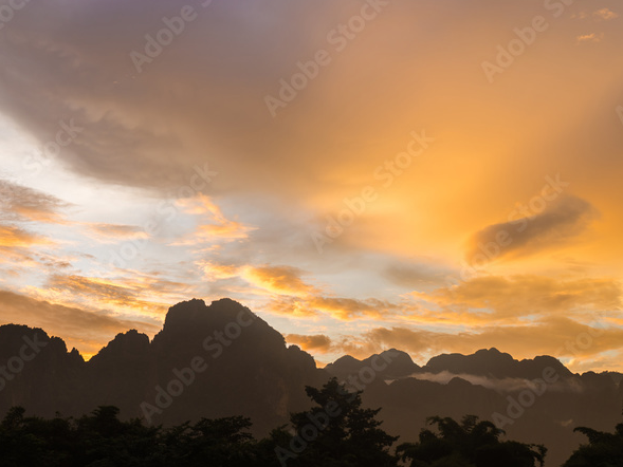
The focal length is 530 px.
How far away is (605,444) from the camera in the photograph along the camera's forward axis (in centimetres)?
3636

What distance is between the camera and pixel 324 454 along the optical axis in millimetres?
32315

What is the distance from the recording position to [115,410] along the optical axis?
4735 centimetres

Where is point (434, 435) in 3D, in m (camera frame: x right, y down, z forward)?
(11.57, 19.90, 53.61)

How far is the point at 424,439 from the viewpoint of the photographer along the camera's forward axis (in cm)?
5305

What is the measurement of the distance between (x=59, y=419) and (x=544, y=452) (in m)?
40.4

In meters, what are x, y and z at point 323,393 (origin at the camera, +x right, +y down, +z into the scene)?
(0.80, 14.76, 48.85)

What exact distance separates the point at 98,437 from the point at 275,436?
14035 millimetres

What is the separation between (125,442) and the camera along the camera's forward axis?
28.3 meters

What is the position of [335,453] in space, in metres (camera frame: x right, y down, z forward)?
(1.65, 17.21, 41.75)

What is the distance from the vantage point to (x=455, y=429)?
53277 millimetres

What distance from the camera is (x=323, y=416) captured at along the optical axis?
45.9 metres

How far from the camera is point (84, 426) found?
4340cm

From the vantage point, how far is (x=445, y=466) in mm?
41437

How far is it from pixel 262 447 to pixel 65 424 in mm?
20289
